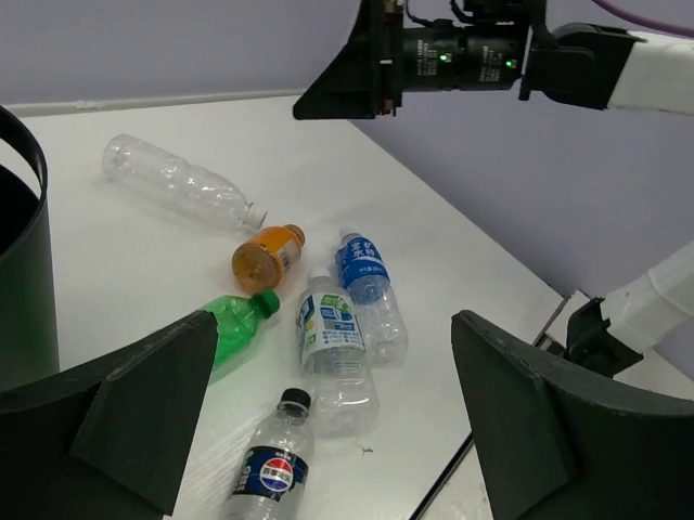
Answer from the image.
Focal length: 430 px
If the orange bottle at x=261, y=262 were slid to the blue label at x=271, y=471, which way would it move in the image, down or up?
A: up
B: down
B: down
On screen, must the blue label move down or up to reach the green bottle at x=240, y=314?
A: up
B: down
A: up
Is the blue label less than 2 cm in width?
A: Yes
B: No
B: No
camera fixed. does the green bottle at x=240, y=314 move left or right to get centred horizontally?
A: left
B: right
B: right
